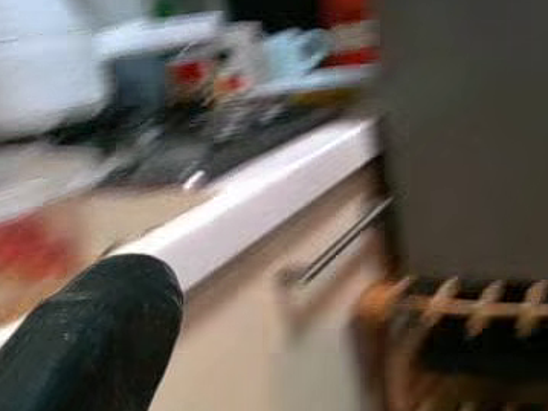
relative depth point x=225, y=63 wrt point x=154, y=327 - 34.0 inches
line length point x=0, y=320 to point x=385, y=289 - 15.7 inches
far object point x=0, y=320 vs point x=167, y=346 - point x=0, y=320
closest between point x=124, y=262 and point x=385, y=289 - point x=124, y=262
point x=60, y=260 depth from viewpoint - 11.1 inches
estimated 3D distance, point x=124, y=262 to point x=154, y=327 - 0.4 inches
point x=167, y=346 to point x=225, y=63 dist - 35.0 inches
